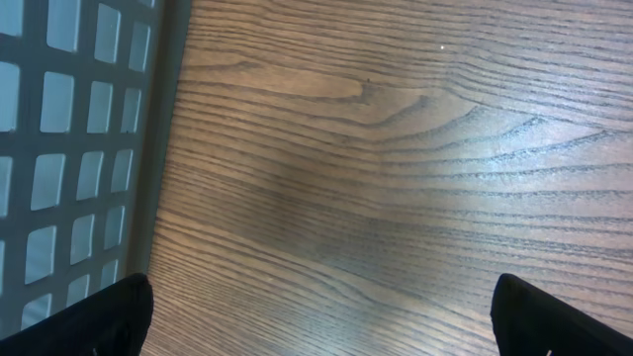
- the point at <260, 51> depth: 21.5 cm.
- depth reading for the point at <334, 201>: 21.1 cm.
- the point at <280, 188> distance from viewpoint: 22.0 cm.
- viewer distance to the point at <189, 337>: 25.4 cm.
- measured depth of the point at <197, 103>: 23.1 cm.
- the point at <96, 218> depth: 17.8 cm.
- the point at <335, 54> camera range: 20.1 cm.
